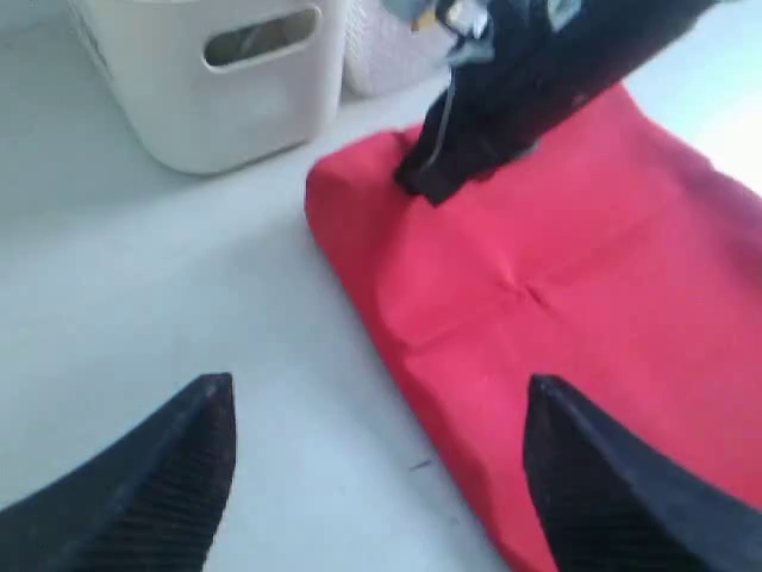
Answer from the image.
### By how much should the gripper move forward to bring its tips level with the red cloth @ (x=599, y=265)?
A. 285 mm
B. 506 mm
A

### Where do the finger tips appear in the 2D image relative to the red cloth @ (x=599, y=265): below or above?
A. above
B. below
B

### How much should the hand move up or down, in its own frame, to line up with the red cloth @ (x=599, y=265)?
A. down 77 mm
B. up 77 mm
A

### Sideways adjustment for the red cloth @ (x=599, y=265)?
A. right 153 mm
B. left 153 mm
A

